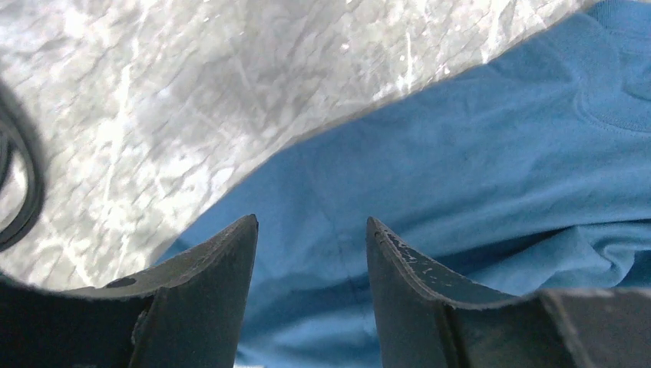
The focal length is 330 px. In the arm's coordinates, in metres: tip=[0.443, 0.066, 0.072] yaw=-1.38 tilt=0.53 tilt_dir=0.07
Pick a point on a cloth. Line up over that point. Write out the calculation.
Cloth: pixel (476, 154)
Going straight down, the gripper lands at: (308, 183)
Offset right in the picture ≈ 0.101 m
Offset up in the picture ≈ 0.017 m
Picture right, in the arm's axes = (cos(yaw), sin(yaw)) = (cos(-1.38), sin(-1.38)) = (0.190, -0.982)
Picture up, in the arm's axes = (-sin(yaw), cos(yaw)) = (0.982, 0.190)
Move = offset right · picture right + offset up · picture up = 0.101 · (0.190, -0.982) + 0.017 · (0.982, 0.190) = (0.036, -0.096) m
New position = tip + move = (0.443, 0.066) + (0.036, -0.096) = (0.479, -0.030) m
Length of the move = √(0.036² + (-0.096)²) = 0.103 m
Lined up before the move (within 0.02 m)? 0.103 ≥ 0.02, so no
